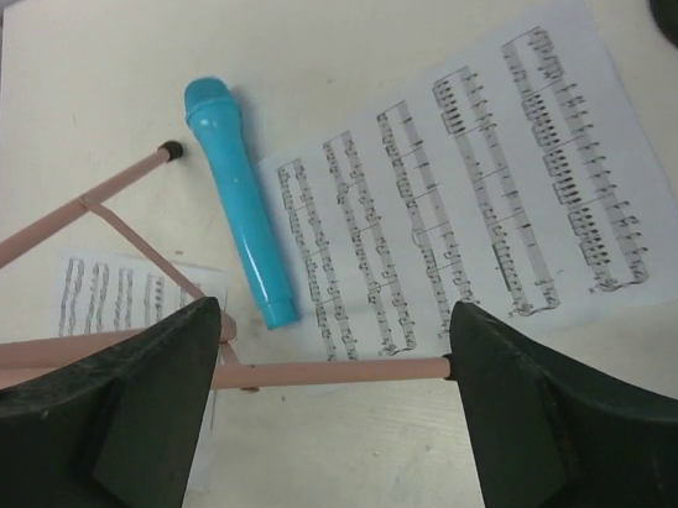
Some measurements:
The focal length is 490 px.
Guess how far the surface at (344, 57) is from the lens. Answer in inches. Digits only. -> 15.9
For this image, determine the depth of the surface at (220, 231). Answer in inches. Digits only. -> 18.4
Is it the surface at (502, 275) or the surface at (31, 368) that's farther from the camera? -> surface at (502, 275)
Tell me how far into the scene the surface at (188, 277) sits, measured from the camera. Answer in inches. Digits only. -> 19.0
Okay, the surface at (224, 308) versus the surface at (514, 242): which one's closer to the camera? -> surface at (514, 242)
